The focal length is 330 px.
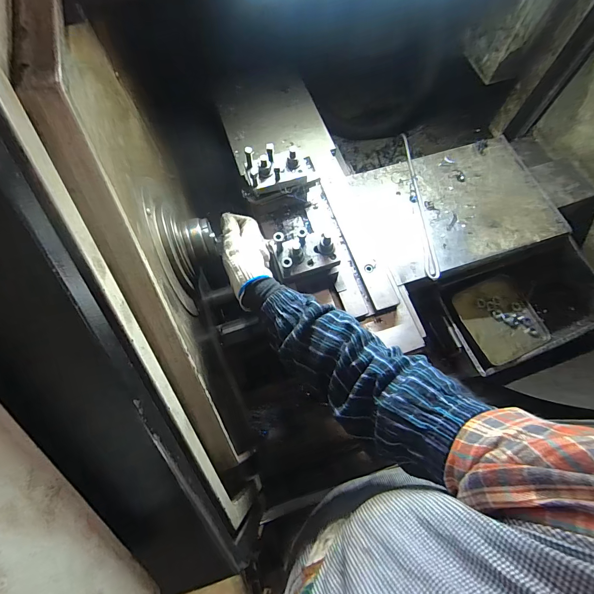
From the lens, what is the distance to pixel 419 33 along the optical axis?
32.89 inches

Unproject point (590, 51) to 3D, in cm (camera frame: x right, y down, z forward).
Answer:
(68.1, -57.1, 76.5)

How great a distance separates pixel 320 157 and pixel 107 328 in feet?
1.93

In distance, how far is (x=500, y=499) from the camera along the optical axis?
20.7 cm

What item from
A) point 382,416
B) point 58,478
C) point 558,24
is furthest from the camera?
point 558,24

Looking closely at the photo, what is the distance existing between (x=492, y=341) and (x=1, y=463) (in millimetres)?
836

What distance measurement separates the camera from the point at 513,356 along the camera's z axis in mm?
744

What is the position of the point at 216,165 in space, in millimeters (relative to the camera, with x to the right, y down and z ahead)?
(-214, -351, 879)

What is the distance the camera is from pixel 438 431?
0.27 meters

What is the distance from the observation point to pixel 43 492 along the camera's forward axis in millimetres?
191

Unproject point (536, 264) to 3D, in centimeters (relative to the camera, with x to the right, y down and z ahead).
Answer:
(64.3, -8.7, 88.7)

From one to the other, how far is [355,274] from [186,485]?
427 millimetres

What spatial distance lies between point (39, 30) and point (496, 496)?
0.45 metres

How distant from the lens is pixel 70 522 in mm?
203

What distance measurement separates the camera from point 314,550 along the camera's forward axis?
1.178 feet

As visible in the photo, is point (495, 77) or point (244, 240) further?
point (495, 77)

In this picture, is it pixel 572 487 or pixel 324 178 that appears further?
pixel 324 178

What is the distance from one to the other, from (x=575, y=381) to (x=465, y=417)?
57.1 centimetres

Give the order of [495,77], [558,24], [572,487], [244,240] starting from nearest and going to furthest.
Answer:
[572,487]
[244,240]
[558,24]
[495,77]

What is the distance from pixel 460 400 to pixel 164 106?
829 mm

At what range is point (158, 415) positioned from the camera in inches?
9.94

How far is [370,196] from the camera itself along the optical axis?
2.401 ft

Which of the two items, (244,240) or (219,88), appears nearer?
(244,240)
